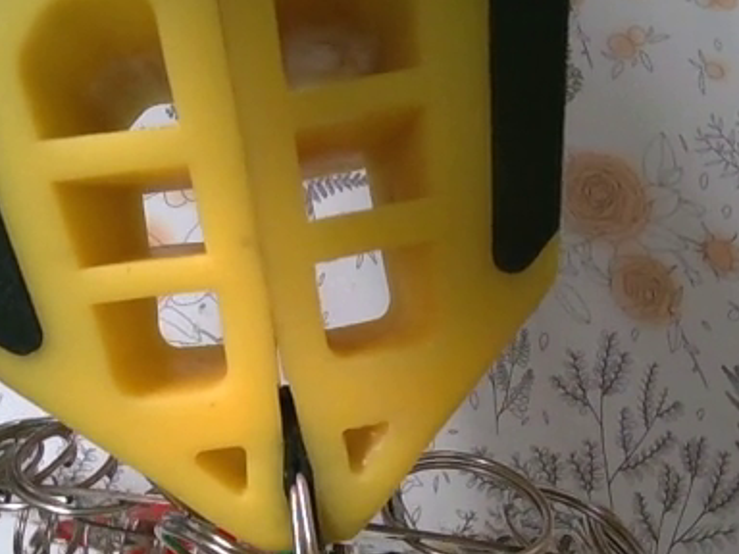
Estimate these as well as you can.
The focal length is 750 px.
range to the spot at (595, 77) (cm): 34.1
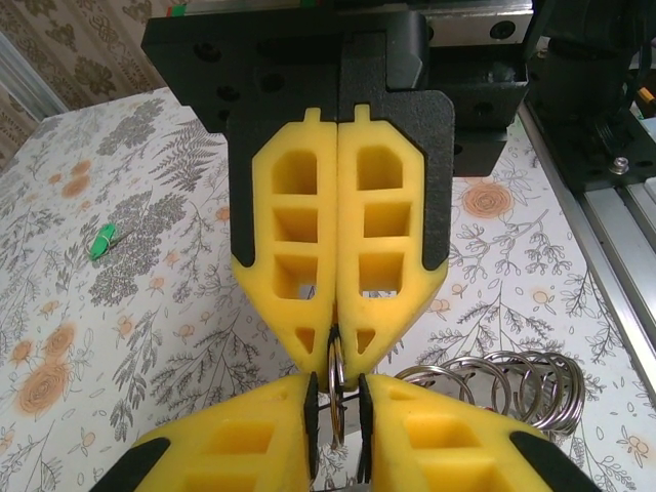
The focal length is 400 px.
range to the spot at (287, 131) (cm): 9.4
